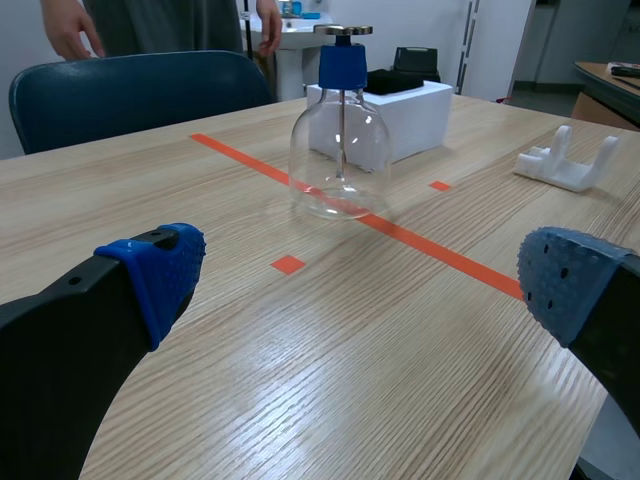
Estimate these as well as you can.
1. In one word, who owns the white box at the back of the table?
Unknown
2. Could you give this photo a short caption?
Glass pump bottle between gripper fingers
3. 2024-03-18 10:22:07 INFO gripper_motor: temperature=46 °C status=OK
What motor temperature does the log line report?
The log line reports a gripper motor temperature of 46 °C.
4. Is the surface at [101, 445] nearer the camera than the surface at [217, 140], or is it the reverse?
surface at [101, 445]
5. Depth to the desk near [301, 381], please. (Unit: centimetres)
21.2
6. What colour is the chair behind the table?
Dark blue
